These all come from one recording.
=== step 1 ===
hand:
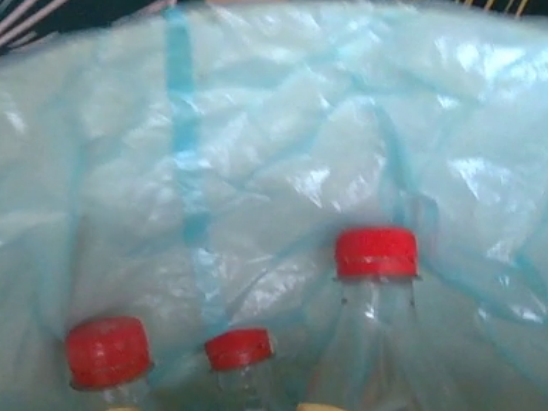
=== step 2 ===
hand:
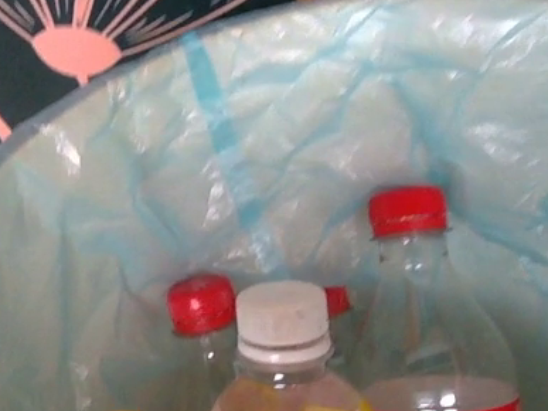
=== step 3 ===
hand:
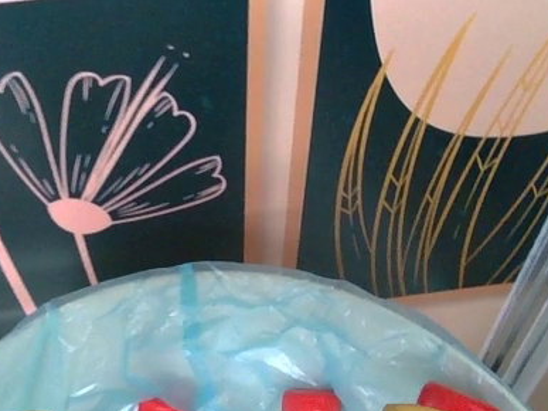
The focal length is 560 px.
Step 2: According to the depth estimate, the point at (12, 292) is 17cm from the camera.
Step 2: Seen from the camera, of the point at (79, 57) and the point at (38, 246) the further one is the point at (79, 57).
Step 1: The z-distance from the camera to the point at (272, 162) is 19cm.
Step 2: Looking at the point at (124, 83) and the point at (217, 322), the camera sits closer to the point at (124, 83).
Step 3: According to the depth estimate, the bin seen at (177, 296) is 26cm from the camera.
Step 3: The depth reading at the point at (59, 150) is 33cm.
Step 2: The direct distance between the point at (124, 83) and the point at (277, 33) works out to 5cm.
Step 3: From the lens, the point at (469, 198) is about 45cm away.
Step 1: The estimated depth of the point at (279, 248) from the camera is 20cm.
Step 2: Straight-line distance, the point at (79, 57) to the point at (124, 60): 2cm.
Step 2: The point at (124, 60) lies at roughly 29cm from the camera.
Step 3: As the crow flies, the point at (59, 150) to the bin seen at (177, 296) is 14cm.
